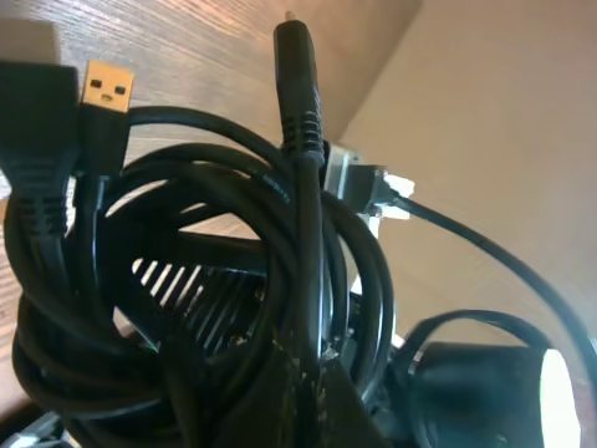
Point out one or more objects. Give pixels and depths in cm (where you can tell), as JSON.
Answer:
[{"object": "gold USB plug", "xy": [110, 86], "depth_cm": 11.3}, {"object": "round barrel plug", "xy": [296, 62], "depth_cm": 11.1}, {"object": "flat black plug", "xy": [20, 101], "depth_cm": 10.1}, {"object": "cables", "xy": [281, 237]}]

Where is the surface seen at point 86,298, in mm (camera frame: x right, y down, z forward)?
(-61, 21, 116)

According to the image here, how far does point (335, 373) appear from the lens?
0.078 meters

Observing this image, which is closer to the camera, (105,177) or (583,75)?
(105,177)

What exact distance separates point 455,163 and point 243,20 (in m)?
0.633

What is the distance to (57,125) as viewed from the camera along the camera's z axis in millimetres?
106

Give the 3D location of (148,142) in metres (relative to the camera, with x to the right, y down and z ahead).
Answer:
(-0.101, -0.055, 0.275)

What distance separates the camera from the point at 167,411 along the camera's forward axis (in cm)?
10.4

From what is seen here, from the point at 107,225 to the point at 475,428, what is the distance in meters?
0.168

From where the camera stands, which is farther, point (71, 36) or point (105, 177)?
point (71, 36)

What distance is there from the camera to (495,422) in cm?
16.6

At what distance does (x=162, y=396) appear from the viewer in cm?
10.0

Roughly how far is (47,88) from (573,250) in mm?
914

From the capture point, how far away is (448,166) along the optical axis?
811 millimetres

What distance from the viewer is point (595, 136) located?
2.379ft

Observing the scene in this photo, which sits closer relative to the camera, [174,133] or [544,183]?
[174,133]

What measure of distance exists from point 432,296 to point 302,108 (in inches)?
33.38

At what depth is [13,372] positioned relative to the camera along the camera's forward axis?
30.3 centimetres
